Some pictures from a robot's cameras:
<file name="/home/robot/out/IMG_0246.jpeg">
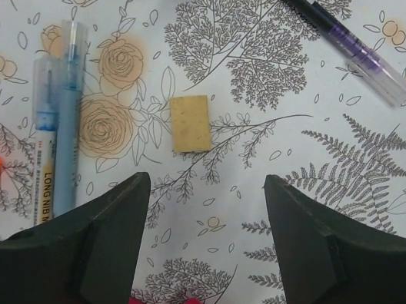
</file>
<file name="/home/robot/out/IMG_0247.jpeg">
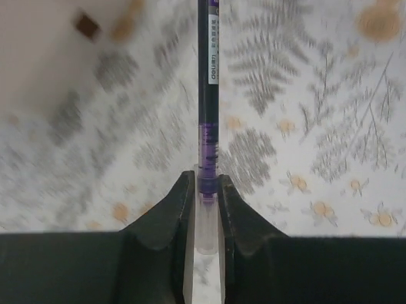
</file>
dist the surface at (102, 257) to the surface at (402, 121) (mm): 344
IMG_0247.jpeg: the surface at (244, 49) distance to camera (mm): 352
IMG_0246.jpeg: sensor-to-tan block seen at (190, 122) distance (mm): 174
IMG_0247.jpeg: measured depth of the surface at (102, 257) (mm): 33
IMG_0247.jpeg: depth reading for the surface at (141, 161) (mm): 358
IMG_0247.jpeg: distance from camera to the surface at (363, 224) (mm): 292
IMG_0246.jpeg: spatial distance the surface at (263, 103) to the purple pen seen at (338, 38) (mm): 57
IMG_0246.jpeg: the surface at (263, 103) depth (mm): 185
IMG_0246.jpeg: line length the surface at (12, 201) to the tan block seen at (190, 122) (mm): 125
